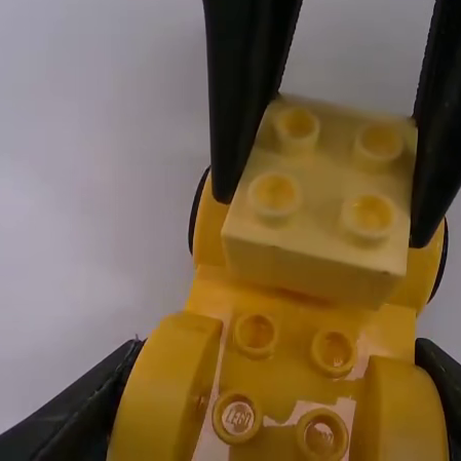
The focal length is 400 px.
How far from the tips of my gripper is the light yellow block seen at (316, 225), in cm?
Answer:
4.1 cm
